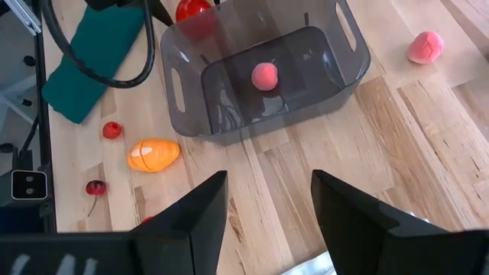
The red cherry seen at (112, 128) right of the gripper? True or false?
False.

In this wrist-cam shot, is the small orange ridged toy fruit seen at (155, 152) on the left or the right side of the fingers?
Left.

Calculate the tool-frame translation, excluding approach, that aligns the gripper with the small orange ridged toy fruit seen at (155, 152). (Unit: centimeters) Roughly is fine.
Left by 13 cm, down by 7 cm.

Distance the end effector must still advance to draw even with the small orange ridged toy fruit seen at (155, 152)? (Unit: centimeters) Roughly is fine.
19 cm.

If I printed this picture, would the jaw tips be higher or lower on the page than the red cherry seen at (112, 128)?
Lower.

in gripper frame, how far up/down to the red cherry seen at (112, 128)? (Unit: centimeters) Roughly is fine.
Down by 5 cm.

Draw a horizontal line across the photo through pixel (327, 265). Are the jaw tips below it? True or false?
False.

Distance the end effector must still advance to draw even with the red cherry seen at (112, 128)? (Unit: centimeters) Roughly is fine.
24 cm.

